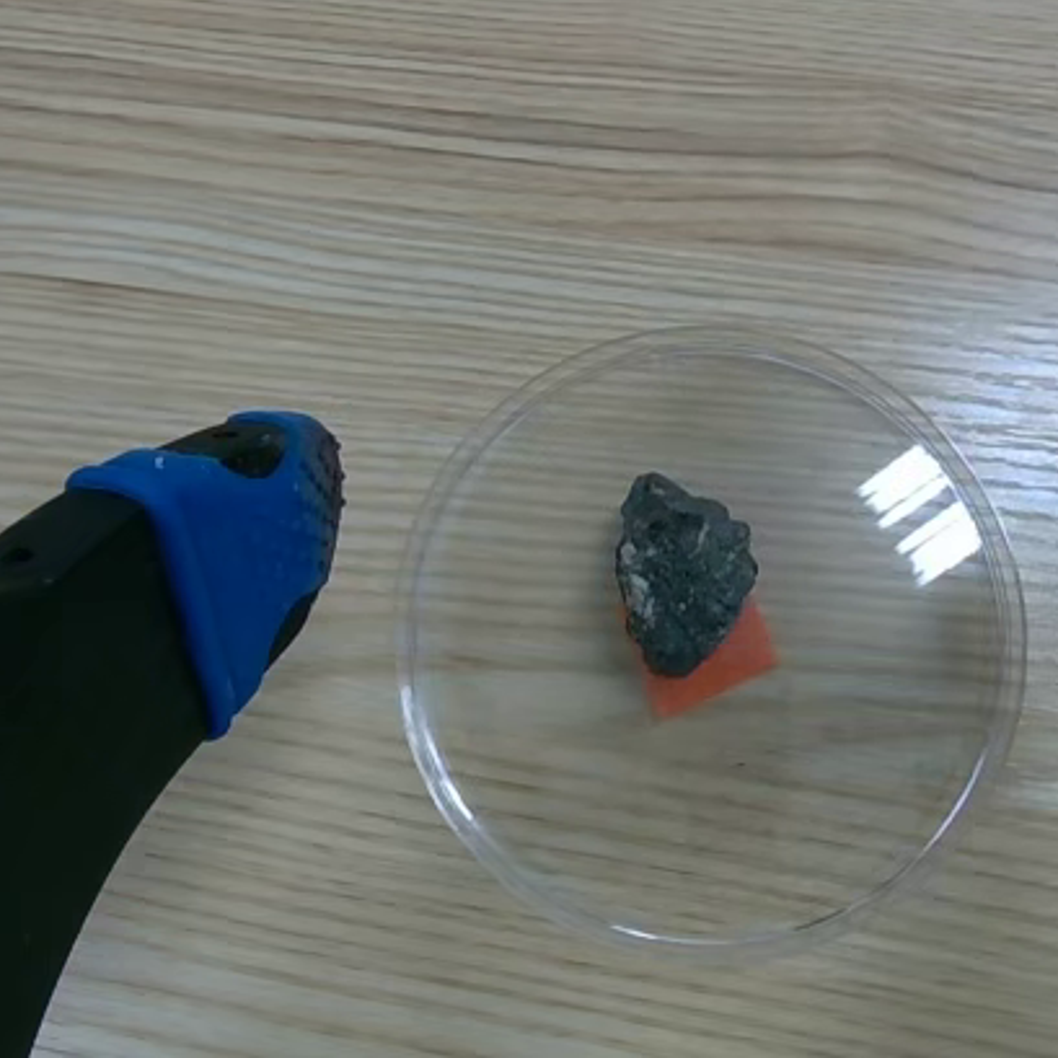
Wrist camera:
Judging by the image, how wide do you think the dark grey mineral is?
2.1 cm.

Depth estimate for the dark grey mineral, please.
15.5 cm.

